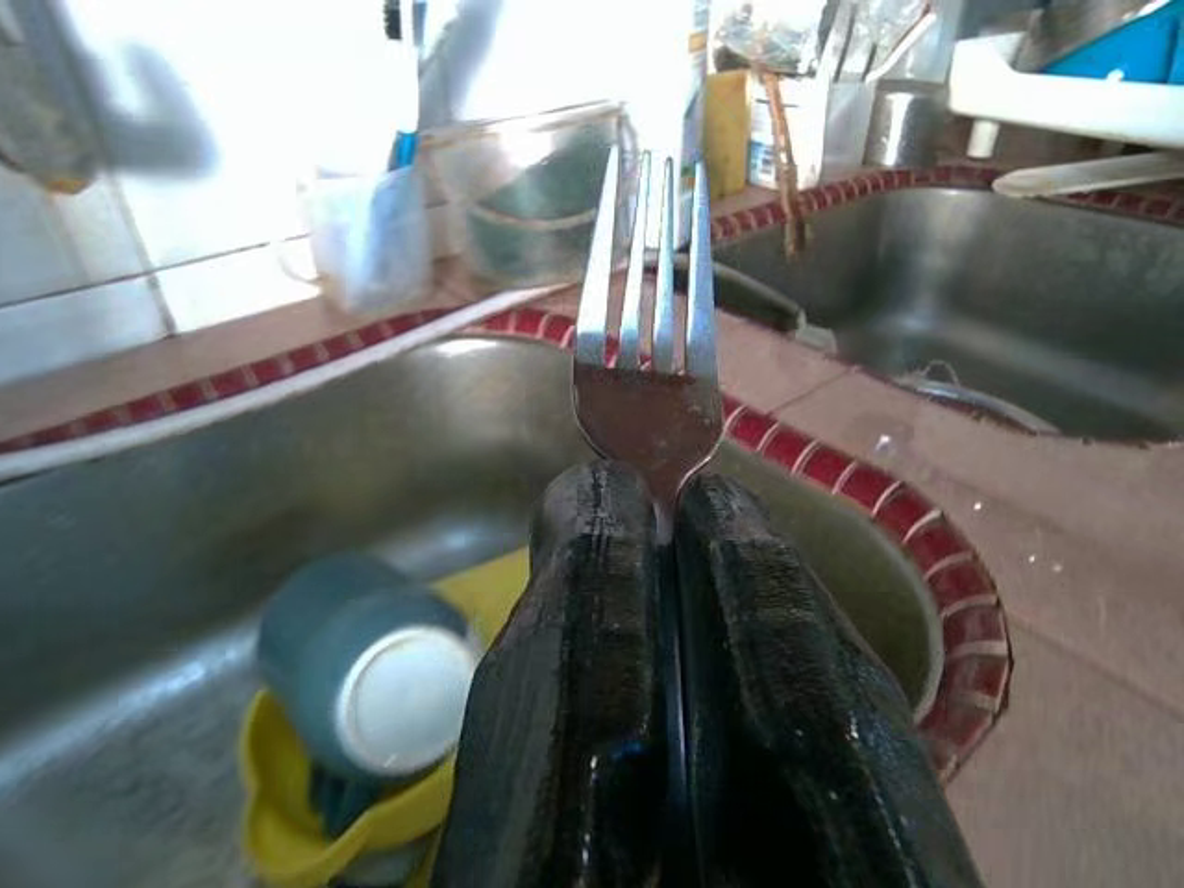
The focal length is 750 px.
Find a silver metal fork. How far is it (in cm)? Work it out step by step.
Location: (652, 417)
Edge pixels: (576, 345), (715, 345)
Apparent span = 715 - 576 = 139 px
Real span ≈ 2.3 cm
Distance from the camera = focal length · real span / apparent span = 750 · 2.3 / 139 = 12.4 cm
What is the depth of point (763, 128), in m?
0.602
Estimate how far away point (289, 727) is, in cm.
33.3
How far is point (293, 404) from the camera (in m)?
0.379
